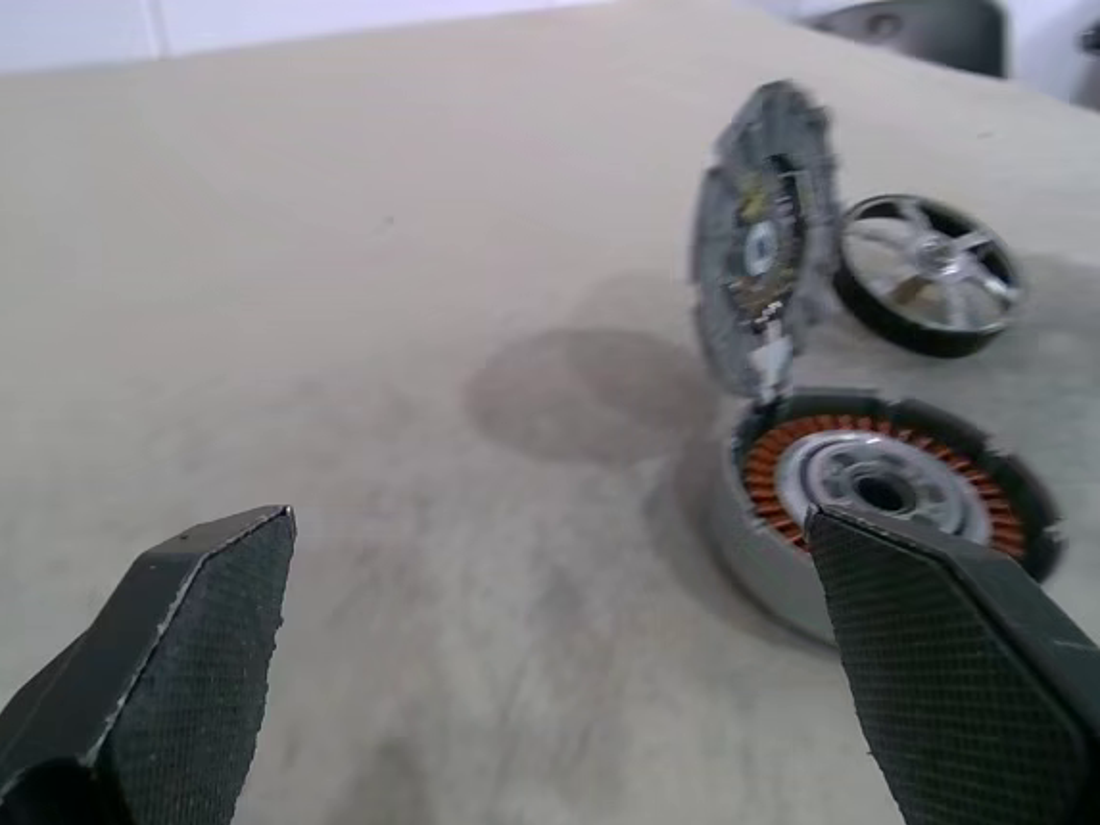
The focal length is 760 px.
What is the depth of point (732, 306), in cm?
21.3
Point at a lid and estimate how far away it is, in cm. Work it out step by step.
Location: (765, 250)
Edges: (742, 394), (790, 83)
Span in pixels = √((790 − 742)² + (394 − 83)²) = 315 px
Actual span ≈ 8.8 cm
Distance = focal length × actual span / span in pixels = 760 × 8.8 / 315 = 21.2 cm
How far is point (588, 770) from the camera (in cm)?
17.1
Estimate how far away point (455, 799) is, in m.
0.166
